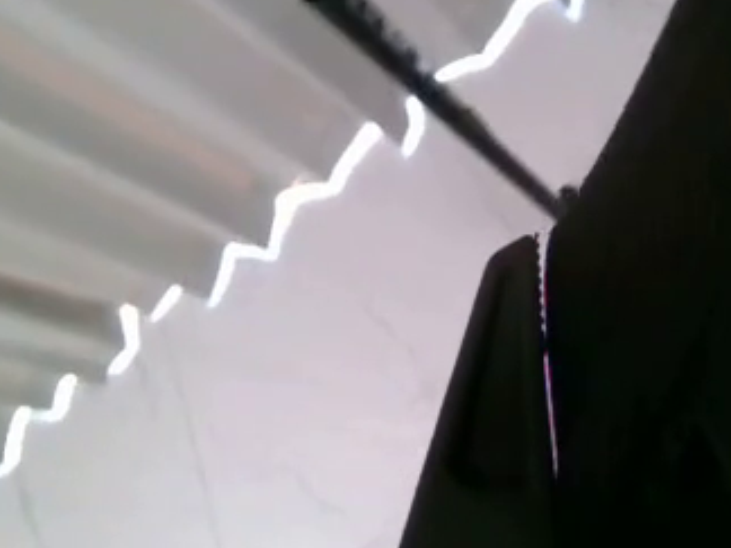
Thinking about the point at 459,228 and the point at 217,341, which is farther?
the point at 217,341

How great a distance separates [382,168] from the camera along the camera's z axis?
1.486 metres

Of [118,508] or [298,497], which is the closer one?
[298,497]

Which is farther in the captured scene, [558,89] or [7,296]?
[7,296]

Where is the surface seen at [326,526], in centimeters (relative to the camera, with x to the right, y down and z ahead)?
(-6.4, 44.6, 131.9)

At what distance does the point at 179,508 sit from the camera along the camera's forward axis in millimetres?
1531

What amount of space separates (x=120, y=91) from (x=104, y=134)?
86mm

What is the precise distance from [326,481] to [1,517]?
0.920 meters

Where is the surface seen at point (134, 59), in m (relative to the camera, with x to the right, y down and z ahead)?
(-0.355, -0.338, 1.229)

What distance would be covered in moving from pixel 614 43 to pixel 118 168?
2.958 feet

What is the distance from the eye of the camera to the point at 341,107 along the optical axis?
1425mm

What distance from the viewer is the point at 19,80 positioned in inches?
47.00

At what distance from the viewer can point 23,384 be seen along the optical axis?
1.749 metres

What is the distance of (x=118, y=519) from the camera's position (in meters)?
1.616

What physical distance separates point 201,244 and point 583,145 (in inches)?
31.62

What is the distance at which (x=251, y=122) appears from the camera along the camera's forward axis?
1393 mm

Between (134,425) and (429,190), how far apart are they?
0.828 meters

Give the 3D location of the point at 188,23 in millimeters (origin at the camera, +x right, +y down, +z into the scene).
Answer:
(-271, -395, 1217)

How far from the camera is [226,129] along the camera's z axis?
139.7cm

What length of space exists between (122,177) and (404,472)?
2.360 ft

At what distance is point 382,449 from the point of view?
1.301 m
